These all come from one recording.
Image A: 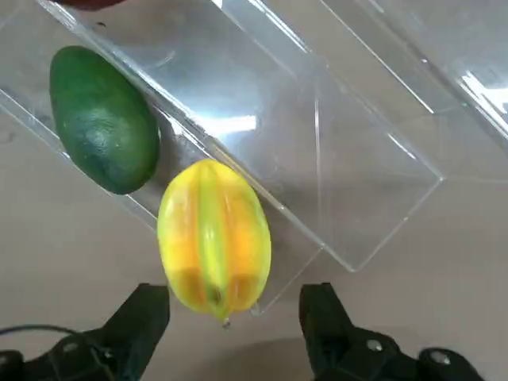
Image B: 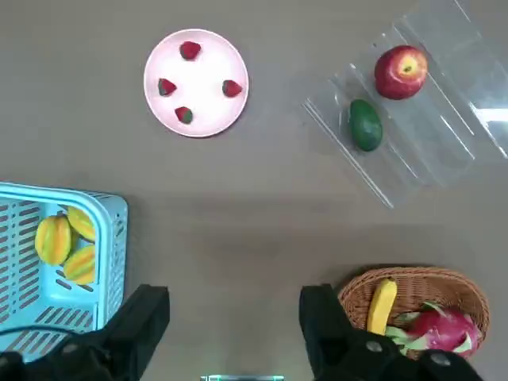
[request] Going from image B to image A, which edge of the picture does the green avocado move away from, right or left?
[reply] Right
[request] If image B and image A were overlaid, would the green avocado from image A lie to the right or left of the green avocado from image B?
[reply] Left
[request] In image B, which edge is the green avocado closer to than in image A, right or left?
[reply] Right
